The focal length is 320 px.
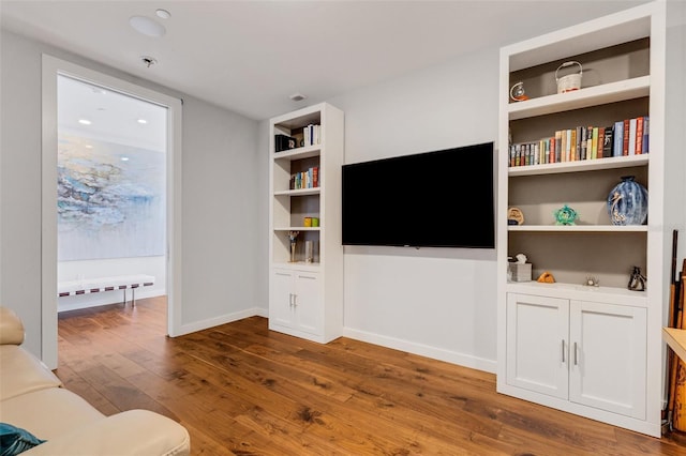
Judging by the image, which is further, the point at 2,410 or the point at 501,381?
the point at 501,381

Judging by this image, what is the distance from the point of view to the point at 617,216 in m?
2.02

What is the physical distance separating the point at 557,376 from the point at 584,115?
1842mm

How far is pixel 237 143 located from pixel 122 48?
5.41 feet

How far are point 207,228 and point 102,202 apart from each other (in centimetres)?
233

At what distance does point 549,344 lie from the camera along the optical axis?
2135 millimetres

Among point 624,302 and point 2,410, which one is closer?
point 2,410

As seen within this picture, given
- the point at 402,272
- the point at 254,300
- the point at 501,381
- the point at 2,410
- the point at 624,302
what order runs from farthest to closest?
the point at 254,300, the point at 402,272, the point at 501,381, the point at 624,302, the point at 2,410

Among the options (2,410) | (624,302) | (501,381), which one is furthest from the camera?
(501,381)

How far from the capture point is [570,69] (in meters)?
2.36

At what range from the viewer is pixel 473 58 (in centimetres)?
272

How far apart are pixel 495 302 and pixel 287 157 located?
2730mm

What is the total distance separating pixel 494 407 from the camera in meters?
2.12

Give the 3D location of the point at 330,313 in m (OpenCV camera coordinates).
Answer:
(-0.13, 0.91, 3.37)

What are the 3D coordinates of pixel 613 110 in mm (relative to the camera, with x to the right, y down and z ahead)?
(1881, -816, 2195)

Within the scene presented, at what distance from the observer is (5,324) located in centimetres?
165

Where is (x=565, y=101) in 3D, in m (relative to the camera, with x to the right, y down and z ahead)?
(1.49, -0.85, 2.11)

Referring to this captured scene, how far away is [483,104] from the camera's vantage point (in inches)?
105

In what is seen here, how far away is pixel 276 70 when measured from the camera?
3035 mm

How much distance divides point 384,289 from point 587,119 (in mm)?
2172

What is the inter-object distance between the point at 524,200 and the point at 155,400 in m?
3.09

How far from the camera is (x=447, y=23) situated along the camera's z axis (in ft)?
7.63

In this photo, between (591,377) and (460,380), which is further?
(460,380)
